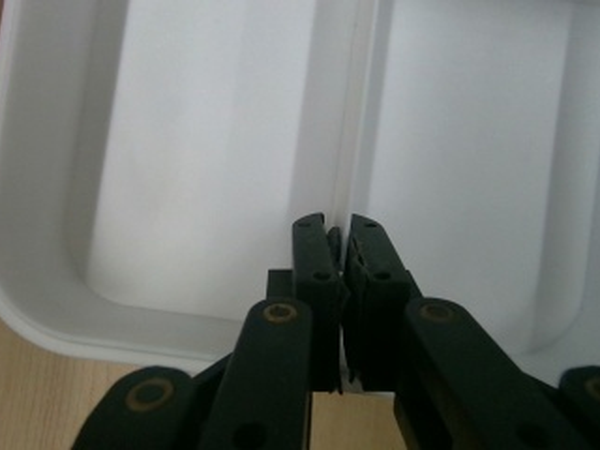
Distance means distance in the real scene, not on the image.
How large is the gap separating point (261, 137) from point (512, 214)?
115 millimetres

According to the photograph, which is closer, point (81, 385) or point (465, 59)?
point (81, 385)

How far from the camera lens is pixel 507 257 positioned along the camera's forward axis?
7.03 inches

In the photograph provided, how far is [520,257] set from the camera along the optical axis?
179 mm

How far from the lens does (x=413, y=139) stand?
180 millimetres

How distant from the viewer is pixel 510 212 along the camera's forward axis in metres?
0.180

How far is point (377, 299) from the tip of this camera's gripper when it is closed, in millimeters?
35

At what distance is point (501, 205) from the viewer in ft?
0.592

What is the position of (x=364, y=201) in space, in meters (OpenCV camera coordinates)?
(0.028, -0.010, 0.176)

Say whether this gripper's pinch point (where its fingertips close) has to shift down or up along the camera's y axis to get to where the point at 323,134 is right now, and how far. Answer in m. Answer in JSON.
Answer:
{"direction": "up", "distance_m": 0.047}

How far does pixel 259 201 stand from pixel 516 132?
0.393 ft

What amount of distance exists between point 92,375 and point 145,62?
13.1 cm

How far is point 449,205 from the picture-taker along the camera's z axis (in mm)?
180

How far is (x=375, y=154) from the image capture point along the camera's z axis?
0.178 metres

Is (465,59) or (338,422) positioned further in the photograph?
(465,59)

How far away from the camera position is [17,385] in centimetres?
16.0

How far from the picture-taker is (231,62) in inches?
6.82

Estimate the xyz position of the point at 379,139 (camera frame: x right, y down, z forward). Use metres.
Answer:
(0.035, -0.037, 0.179)

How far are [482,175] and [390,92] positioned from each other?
5.5 cm

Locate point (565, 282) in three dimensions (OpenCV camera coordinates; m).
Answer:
(0.119, 0.026, 0.184)

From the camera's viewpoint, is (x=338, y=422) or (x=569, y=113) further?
(x=569, y=113)

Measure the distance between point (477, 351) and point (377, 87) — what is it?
14.1 cm

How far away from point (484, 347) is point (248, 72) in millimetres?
148

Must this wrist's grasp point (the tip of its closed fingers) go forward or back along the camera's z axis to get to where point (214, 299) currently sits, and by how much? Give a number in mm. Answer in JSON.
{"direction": "forward", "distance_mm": 59}

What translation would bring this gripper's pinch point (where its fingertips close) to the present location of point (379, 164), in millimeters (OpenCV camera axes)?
(28, -34, 65)
